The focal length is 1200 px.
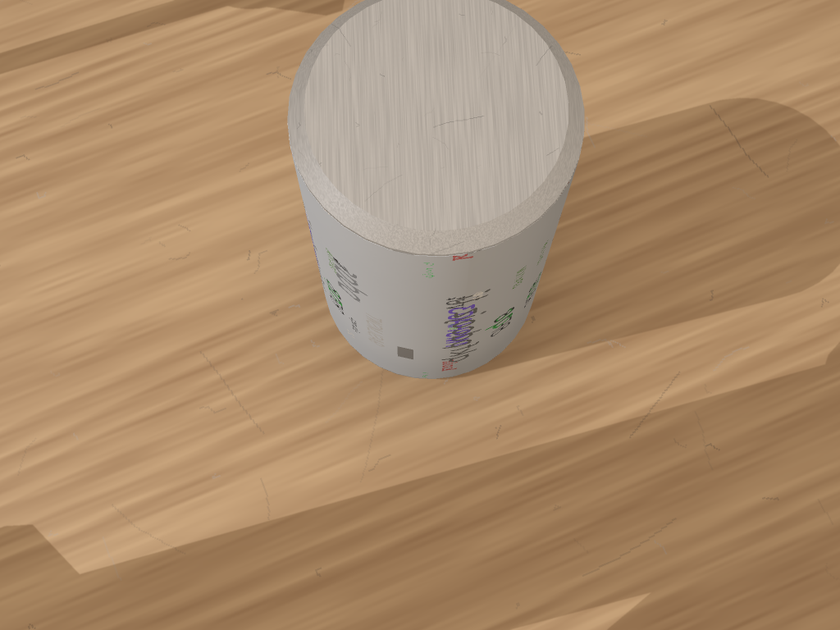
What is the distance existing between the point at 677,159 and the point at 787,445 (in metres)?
0.099

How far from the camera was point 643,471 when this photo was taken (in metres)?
0.362

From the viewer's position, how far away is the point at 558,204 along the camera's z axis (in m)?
0.268

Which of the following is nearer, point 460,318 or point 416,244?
point 416,244

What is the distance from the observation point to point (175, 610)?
35.0 cm

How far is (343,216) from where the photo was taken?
0.257 m

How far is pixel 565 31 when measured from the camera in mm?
404

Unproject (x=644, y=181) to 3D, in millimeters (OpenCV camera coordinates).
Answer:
(73, -43, 389)

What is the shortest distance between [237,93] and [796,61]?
0.187 metres

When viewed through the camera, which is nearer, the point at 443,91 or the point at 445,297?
the point at 443,91

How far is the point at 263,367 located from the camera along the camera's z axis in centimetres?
37.1

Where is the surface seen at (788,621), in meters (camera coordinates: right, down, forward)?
(0.108, 0.089, 0.350)

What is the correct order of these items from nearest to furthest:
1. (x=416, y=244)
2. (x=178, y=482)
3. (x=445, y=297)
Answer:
(x=416, y=244), (x=445, y=297), (x=178, y=482)

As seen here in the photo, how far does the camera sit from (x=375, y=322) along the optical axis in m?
0.319

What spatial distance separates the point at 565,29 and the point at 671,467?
0.151 m

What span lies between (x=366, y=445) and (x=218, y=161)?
10.6 centimetres

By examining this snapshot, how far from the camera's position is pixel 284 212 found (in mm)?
385
